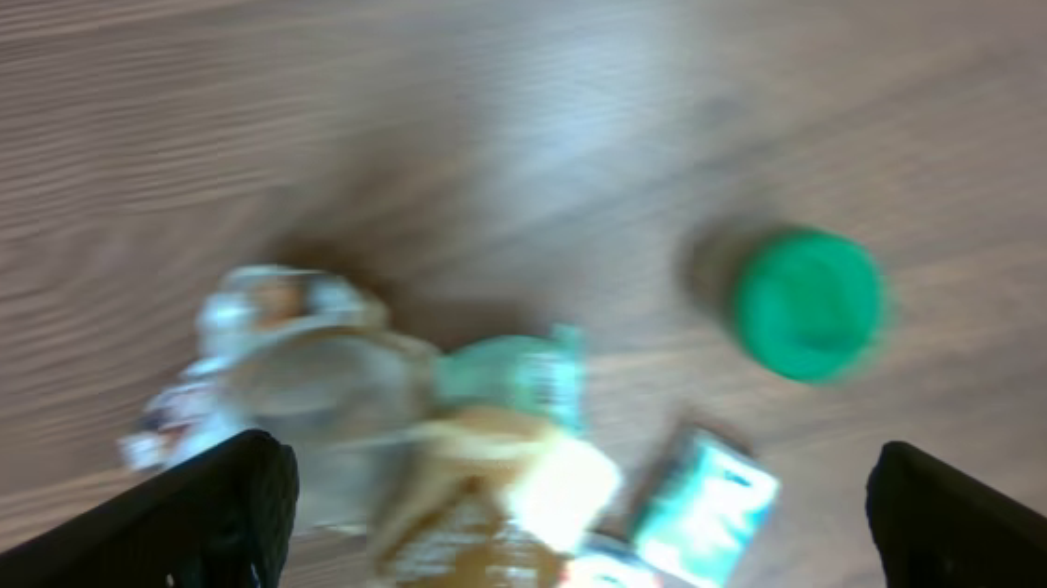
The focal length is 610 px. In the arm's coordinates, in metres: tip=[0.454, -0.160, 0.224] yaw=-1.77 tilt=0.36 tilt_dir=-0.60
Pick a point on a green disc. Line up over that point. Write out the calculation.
Green disc: pixel (808, 298)
Spot straight below the gripper: (511, 265)
Error right in the picture ≈ 0.121 m
Error up in the picture ≈ -0.003 m
Picture right, in the arm's axes = (cos(yaw), sin(yaw)) = (cos(-1.77), sin(-1.77)) = (-0.198, -0.980)
Picture up, in the arm's axes = (-sin(yaw), cos(yaw)) = (0.980, -0.198)
Move = error right * picture right + error up * picture up = 0.121 * (-0.198, -0.980) + (-0.003) * (0.980, -0.198) = (-0.027, -0.118) m
Goal = tip + move = (0.454, -0.160) + (-0.027, -0.118) = (0.427, -0.278) m
Length of the move = sqrt((-0.027)^2 + (-0.118)^2) = 0.121 m
Lined up already (within 0.02 m)? 0.121 >= 0.02, so no
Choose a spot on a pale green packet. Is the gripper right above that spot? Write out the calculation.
Pale green packet: pixel (514, 373)
Spot straight below the gripper: (511, 265)
Error right in the picture ≈ 0.000 m
Error up in the picture ≈ -0.052 m
Picture right, in the arm's axes = (cos(yaw), sin(yaw)) = (cos(-1.77), sin(-1.77)) = (-0.198, -0.980)
Picture up, in the arm's axes = (-sin(yaw), cos(yaw)) = (0.980, -0.198)
Move = error right * picture right + error up * picture up = 0.000 * (-0.198, -0.980) + (-0.052) * (0.980, -0.198) = (-0.051, 0.010) m
Goal = tip + move = (0.454, -0.160) + (-0.051, 0.010) = (0.403, -0.150) m
Length of the move = sqrt((-0.051)^2 + 0.010^2) = 0.052 m
Lined up (within 0.02 m)? 0.052 >= 0.02, so no
